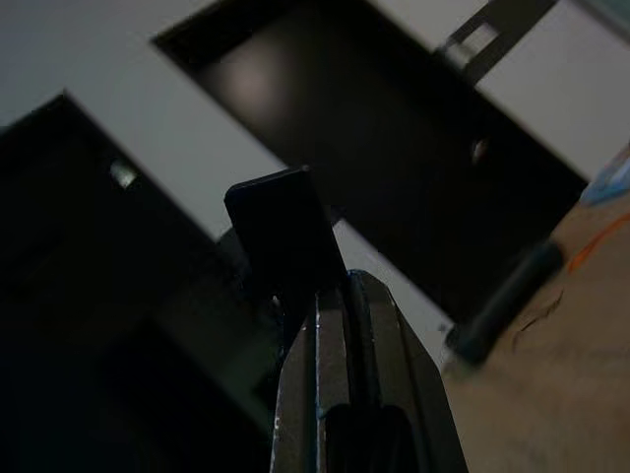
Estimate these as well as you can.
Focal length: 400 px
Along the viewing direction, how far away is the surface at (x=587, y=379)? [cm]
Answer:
36.7 centimetres
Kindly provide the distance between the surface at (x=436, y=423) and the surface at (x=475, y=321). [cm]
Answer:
64.5 centimetres
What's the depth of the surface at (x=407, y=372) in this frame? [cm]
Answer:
7.2 centimetres
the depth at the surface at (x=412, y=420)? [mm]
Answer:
66 millimetres
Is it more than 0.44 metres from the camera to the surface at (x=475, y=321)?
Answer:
Yep
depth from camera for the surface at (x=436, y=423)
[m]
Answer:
0.067 metres
